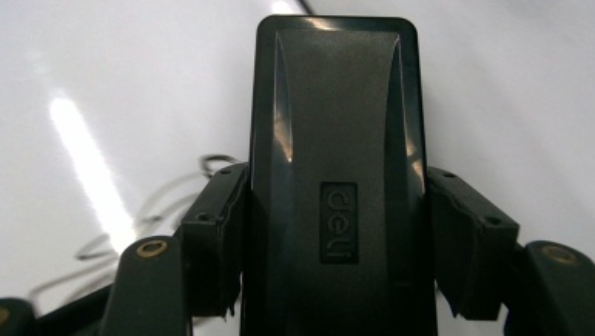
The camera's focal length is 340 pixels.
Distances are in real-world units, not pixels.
What's the length of the vector from pixel (583, 256) to pixel (218, 8)? No need to be exact.
About 137 millimeters
Need depth of pixel (181, 77) from the camera. No need to be exact.
About 126 millimeters
how much farther is pixel (11, 256) compared to pixel (583, 256)
No need to be exact.
About 50 millimeters
Report the point-to-point distance between pixel (11, 256) and pixel (407, 43). No need to be exact.
About 140 millimeters
How far off is pixel (218, 8) from whoever took this picture? No need to be exact.
About 133 millimeters
distance camera pixel (202, 74)
No need to be exact.
About 127 millimeters
Pixel (181, 77) and pixel (202, 74): distance? No need to be exact.
About 8 millimeters
